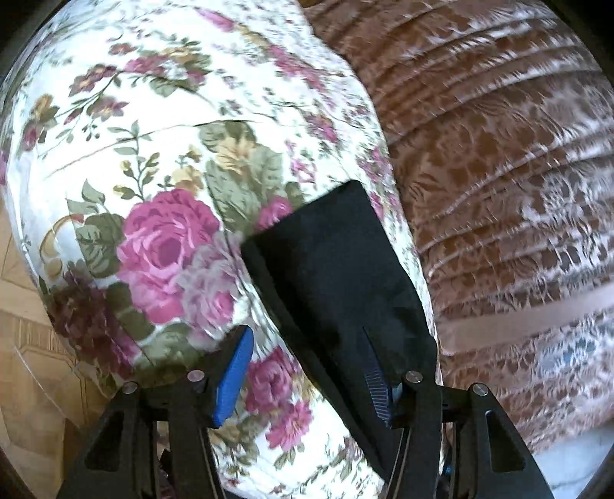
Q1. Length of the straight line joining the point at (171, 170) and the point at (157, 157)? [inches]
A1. About 0.4 in apart.

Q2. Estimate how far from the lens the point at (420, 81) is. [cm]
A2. Looks like 35.9 cm.

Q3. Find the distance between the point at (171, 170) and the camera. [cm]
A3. Its depth is about 9.9 cm.

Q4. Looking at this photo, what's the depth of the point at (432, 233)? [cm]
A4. 55.5 cm.

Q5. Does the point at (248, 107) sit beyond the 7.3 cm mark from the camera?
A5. Yes.

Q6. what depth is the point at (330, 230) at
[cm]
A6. It's roughly 19.6 cm from the lens.

